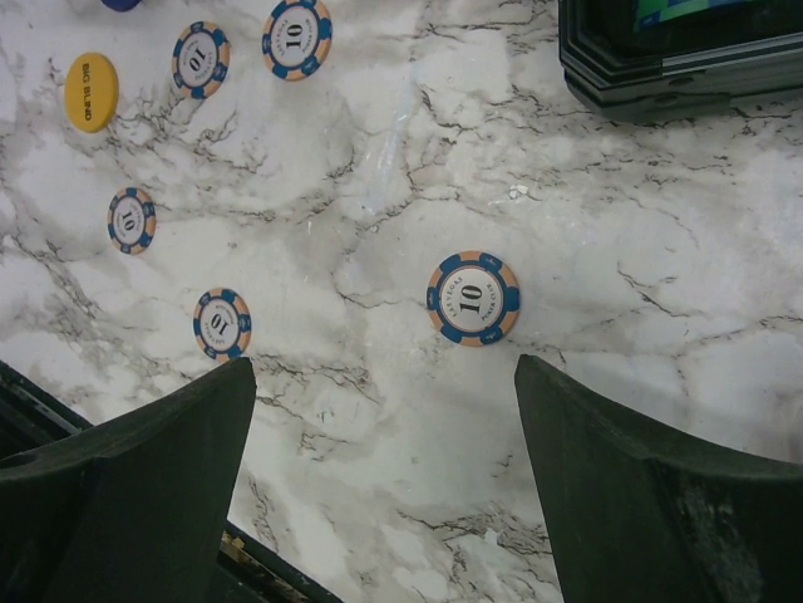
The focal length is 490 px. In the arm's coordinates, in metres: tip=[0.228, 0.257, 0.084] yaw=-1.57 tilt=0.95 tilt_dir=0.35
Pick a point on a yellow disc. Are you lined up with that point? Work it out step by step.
Yellow disc: pixel (90, 88)
Where the gripper would land if lowered straight down: (461, 348)
Error right in the image ≈ -0.235 m
Error up in the image ≈ 0.153 m
Image right, in the arm's axes = (cos(yaw), sin(yaw)) = (cos(-1.57), sin(-1.57)) = (0.001, -1.000)
Image up, in the arm's axes = (-sin(yaw), cos(yaw)) = (1.000, 0.001)
Move = error right × image right + error up × image up = -0.235 × (0.001, -1.000) + 0.153 × (1.000, 0.001) = (0.153, 0.235) m
Target = tip + move = (0.228, 0.257) + (0.153, 0.235) = (0.381, 0.492) m
Length of the move = √(0.153² + 0.235²) = 0.280 m
Lined up (within 0.02 m)? 0.280 ≥ 0.02, so no
